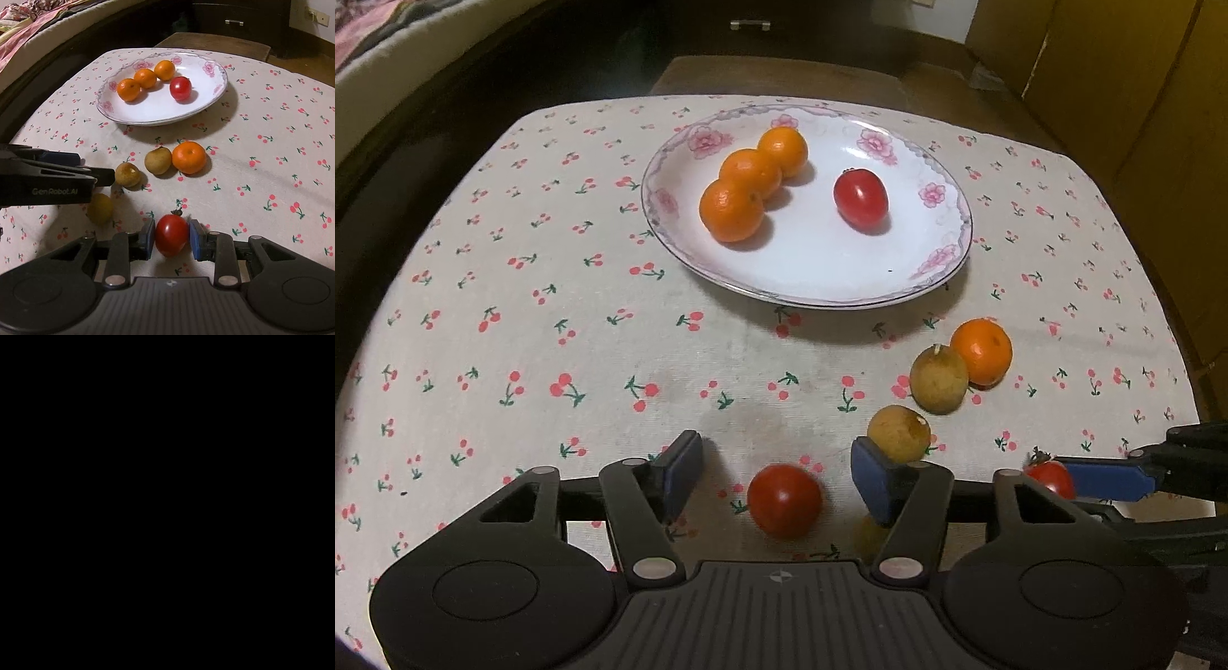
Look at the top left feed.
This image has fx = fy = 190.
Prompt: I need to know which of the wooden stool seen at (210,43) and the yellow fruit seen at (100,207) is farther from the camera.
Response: The wooden stool

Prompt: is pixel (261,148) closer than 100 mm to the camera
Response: Nope

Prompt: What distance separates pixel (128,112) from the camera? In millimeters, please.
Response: 261 mm

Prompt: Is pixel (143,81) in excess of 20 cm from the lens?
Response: Yep

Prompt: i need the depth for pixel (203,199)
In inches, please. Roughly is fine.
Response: 7 in

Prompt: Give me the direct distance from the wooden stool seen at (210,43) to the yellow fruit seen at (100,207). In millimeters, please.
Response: 449 mm

